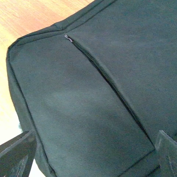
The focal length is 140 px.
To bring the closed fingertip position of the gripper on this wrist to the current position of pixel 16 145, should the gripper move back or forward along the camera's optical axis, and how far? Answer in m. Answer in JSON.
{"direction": "back", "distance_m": 0.022}

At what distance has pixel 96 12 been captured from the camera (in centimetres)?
28.3

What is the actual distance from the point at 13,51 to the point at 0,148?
224 mm

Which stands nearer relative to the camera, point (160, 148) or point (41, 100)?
point (160, 148)

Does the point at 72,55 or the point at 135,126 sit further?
the point at 72,55

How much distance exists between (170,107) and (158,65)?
5.2 cm

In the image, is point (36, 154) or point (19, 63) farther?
point (19, 63)

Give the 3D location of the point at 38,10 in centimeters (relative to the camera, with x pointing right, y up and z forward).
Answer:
(-14.1, 22.1, 41.1)

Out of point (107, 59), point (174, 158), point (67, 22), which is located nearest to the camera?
point (174, 158)

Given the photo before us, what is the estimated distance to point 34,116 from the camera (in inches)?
7.43

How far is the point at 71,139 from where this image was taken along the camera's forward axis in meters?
0.162

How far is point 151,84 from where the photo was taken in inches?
6.50

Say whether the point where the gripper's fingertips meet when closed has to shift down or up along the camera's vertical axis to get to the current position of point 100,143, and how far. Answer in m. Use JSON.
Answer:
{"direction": "down", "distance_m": 0.026}

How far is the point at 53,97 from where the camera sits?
7.47 inches

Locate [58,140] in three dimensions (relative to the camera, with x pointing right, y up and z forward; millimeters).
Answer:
(-34, -59, 165)

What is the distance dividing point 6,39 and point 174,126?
0.417 m

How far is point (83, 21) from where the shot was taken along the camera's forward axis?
0.283 metres

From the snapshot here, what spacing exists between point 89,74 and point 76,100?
0.036 metres

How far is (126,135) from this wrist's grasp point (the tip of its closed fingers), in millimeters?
72

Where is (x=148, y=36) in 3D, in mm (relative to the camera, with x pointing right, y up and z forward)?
(84, 73, 199)

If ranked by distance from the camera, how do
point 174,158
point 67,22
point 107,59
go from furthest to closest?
1. point 67,22
2. point 107,59
3. point 174,158

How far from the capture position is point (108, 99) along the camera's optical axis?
0.168 meters

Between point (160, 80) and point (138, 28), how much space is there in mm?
95

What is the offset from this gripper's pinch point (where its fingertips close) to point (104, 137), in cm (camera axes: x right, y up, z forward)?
(1.3, -2.0, 6.2)

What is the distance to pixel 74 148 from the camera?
0.519 feet

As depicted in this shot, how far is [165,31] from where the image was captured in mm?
195

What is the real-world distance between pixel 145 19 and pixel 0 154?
246 mm
